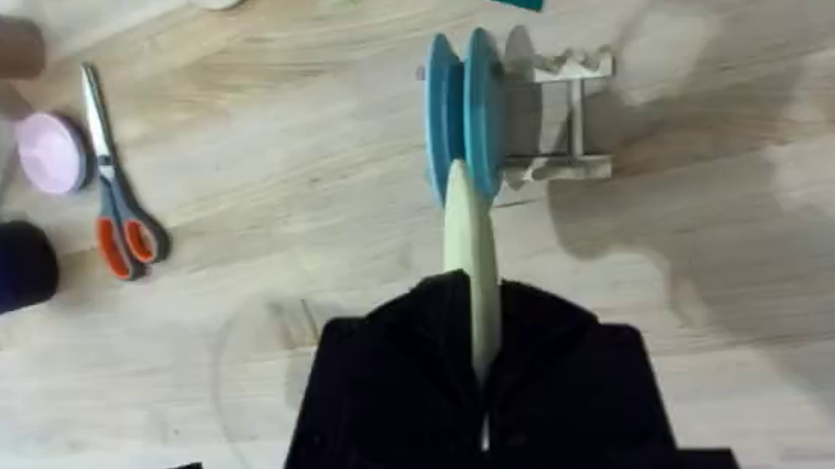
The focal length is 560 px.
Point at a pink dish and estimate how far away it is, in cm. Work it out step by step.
Location: (52, 152)
Edges: (42, 112), (67, 193)
Size in pixels = sqrt((67 - 42)**2 + (193 - 112)**2) = 85 px
Physical size ~ 8.0 cm
Distance from the camera = focal length * physical size / size in pixels = 560 * 8.0 / 85 = 52.7 cm
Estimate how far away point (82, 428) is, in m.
0.648
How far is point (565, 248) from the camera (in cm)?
42.1
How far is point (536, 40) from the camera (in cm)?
39.4
